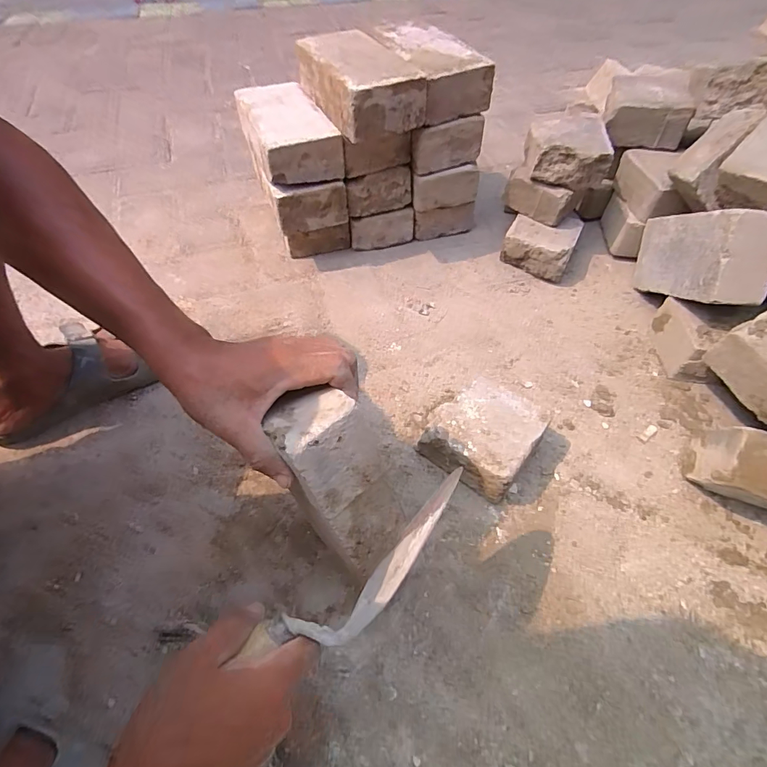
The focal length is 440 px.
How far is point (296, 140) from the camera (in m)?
0.611
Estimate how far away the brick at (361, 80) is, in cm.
60.5
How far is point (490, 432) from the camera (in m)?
0.474
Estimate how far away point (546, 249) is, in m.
0.690
